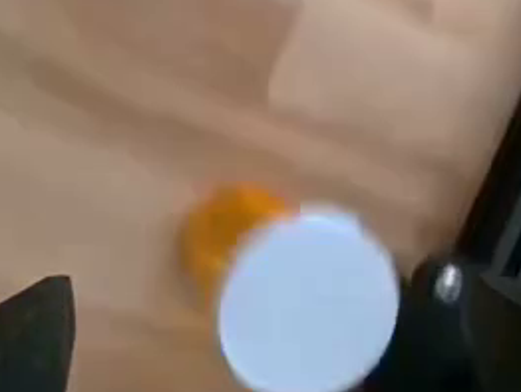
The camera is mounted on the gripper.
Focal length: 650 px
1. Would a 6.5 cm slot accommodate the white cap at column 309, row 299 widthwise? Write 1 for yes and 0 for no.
1
